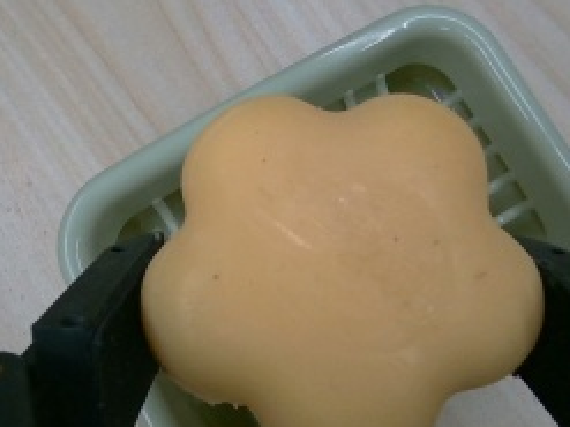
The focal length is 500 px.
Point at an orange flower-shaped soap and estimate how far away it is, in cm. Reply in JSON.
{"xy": [345, 301], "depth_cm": 6.9}
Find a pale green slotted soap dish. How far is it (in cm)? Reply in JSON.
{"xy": [428, 54], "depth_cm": 13.0}
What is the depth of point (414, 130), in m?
0.07
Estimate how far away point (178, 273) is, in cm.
7.1
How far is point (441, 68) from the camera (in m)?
0.13
